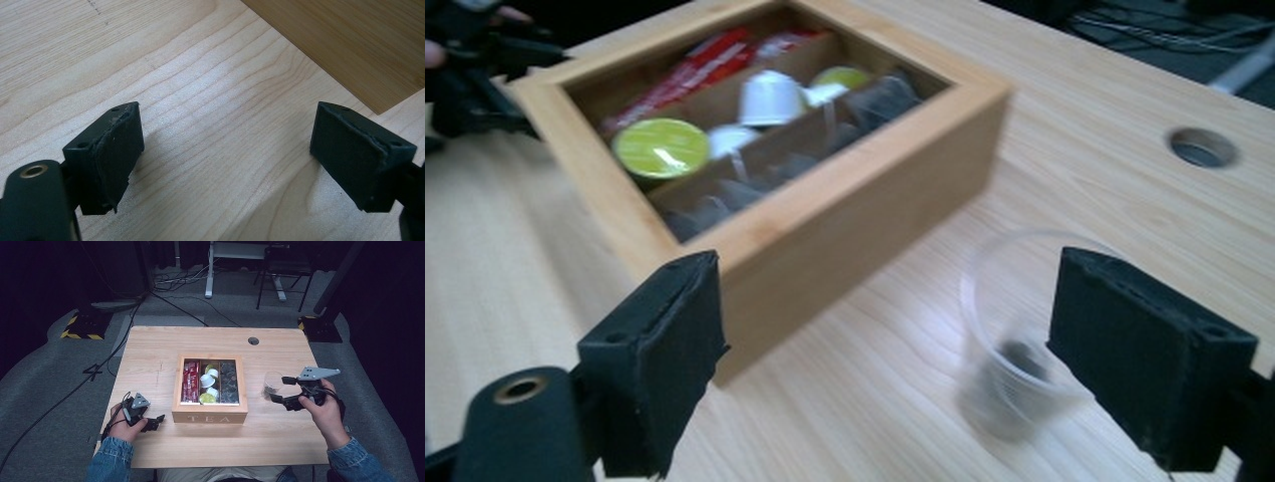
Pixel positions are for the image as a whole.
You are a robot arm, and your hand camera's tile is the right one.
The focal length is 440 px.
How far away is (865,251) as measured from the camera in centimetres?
25.6

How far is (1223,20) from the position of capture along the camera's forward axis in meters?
1.645

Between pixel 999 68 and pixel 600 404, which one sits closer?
pixel 600 404

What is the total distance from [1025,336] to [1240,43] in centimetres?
198.8

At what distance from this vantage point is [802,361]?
0.248 metres

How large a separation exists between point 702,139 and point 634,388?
0.238 m

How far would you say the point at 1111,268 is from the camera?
0.083m

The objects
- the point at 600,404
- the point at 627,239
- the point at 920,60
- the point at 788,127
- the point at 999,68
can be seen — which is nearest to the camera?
the point at 600,404

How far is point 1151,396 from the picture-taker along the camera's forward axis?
0.070 meters

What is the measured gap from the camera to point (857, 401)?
0.232m

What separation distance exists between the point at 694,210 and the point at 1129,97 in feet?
1.238

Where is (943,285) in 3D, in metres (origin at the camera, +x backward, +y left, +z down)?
(-0.273, -0.059, 0.028)

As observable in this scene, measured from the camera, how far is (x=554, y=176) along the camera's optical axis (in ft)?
1.169

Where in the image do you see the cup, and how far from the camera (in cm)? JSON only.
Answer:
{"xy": [1016, 342], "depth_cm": 24.4}

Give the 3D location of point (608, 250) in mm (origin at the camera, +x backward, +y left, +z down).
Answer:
(-305, 169, 7)

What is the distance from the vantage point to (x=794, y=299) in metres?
0.235

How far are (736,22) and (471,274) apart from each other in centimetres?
26.5

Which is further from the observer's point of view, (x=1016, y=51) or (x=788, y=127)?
(x=1016, y=51)
